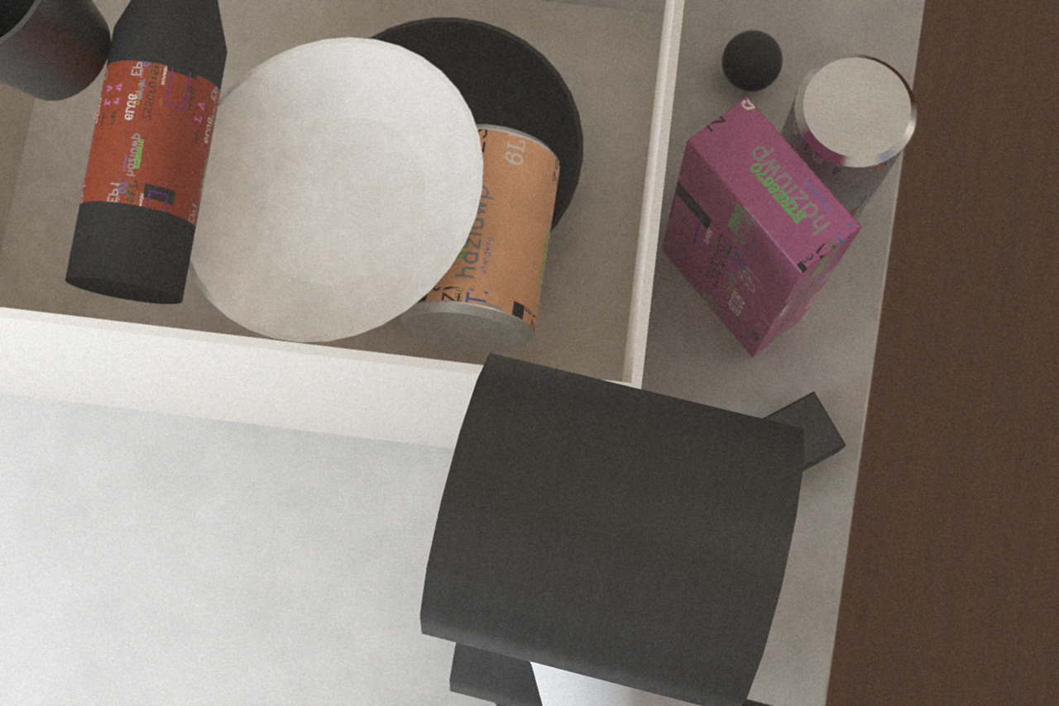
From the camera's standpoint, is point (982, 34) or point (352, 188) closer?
point (352, 188)

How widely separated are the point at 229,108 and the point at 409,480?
0.786 feet

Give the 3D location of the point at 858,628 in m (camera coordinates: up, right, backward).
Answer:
(-0.313, 0.373, -1.632)

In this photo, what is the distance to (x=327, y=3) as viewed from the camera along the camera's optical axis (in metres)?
0.927

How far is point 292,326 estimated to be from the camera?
0.755 m

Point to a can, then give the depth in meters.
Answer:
(496, 253), 0.760 meters

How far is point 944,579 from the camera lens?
164.3 cm

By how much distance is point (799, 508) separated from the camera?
850mm

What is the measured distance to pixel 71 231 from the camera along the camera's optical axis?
895 millimetres

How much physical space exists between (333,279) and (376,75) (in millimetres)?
115

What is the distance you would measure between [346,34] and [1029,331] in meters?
1.075

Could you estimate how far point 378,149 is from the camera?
791 millimetres

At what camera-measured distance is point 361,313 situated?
75.1 cm

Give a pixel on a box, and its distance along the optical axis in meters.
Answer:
(754, 226), 0.711 meters

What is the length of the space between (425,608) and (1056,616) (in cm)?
136.2

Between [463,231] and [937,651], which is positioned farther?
[937,651]

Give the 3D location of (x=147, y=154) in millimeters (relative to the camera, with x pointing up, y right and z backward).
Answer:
(101, -194, -731)

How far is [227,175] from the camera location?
799 millimetres

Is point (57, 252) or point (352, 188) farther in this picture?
point (57, 252)
